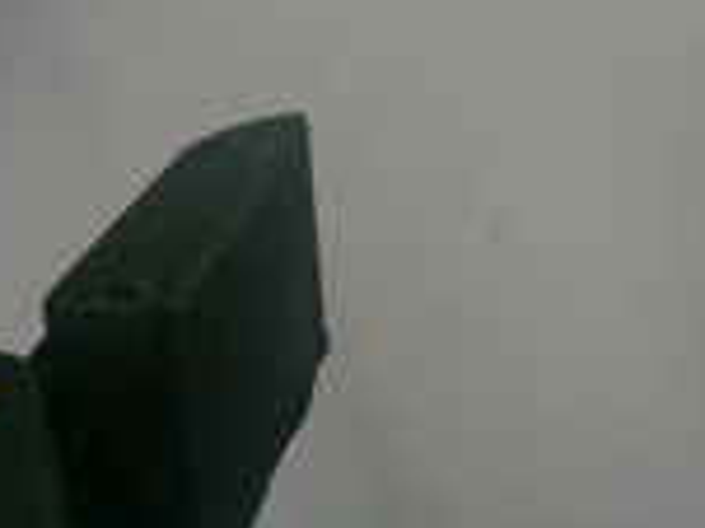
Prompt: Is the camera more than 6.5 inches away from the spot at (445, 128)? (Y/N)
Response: Y

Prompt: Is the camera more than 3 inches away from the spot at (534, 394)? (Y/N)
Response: Y

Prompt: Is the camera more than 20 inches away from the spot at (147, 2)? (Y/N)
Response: N

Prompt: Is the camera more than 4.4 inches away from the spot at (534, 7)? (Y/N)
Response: Y

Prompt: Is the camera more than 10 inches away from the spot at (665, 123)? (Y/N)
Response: N

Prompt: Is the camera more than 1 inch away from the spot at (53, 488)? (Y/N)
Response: Y

